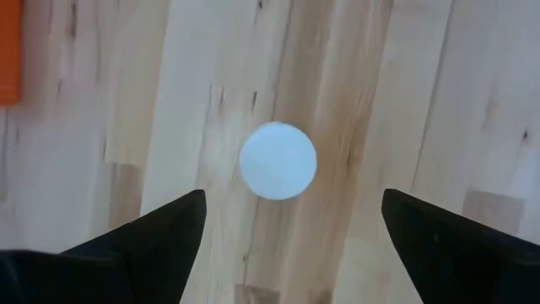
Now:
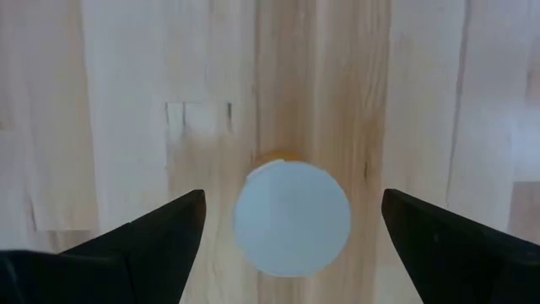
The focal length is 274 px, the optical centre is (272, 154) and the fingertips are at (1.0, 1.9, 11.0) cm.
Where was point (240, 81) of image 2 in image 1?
[265, 78]
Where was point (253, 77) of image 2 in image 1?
[276, 77]
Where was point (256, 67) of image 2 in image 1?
[279, 69]
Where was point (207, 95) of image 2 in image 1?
[240, 84]
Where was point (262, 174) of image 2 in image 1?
[264, 131]
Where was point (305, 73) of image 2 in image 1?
[313, 80]
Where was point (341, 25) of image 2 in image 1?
[346, 49]
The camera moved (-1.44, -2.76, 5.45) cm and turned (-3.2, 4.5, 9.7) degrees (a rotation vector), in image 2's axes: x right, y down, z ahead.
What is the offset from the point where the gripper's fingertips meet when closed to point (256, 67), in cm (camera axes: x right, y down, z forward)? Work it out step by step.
In image 1: (279, 69)
Lens distortion: small
Corrected for the turn = (279, 69) rotated by (3.2, -4.5, -9.7) degrees = (241, 54)
Disparity in x = 241 − 256 = -15 px
Pixels from centre = 241 − 272 = -31 px
Depth = (focal length × move right − pixels from centre × move ahead) / disparity = (274 × (-1.44) − (-31) × 5.45) / (-15) = (-394.56 − (-168.95)) / (-15) = -225.61 / (-15) = 15.0 cm
Right of the camera = (x − centre x) × depth / focal length = (256 − 272) × 15.0 / 274 = -0.9 cm
Down from the camera = (y − centre y) × depth / focal length = (67 − 154) × 15.0 / 274 = -4.8 cm
Offset = (right, down, depth) − fingertips = (-0.9, -4.8, 15.0) − (1.0, 1.9, 11.0) = (-1.9, -6.7, 4.0) cm
Would the fingertips close on that exact spot? no
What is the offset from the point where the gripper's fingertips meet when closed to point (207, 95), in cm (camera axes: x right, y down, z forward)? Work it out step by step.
In image 1: (240, 84)
Lens distortion: small
Corrected for the turn = (240, 84) rotated by (3.2, -4.5, -9.7) degrees = (204, 75)
Disparity in y = 75 − 95 = -20 px
Pixels from centre = 75 − 154 = -79 px
Depth = (focal length × move down − pixels from centre × move ahead) / disparity = (274 × (-2.76) − (-79) × 5.45) / (-20) = (-756.24 − (-430.55)) / (-20) = -325.69 / (-20) = 16.3 cm
Right of the camera = (x − centre x) × depth / focal length = (207 − 272) × 16.3 / 274 = -3.9 cm
Down from the camera = (y − centre y) × depth / focal length = (95 − 154) × 16.3 / 274 = -3.5 cm
Offset = (right, down, depth) − fingertips = (-3.9, -3.5, 16.3) − (1.0, 1.9, 11.0) = (-4.9, -5.4, 5.3) cm
Would the fingertips close on that exact spot? no
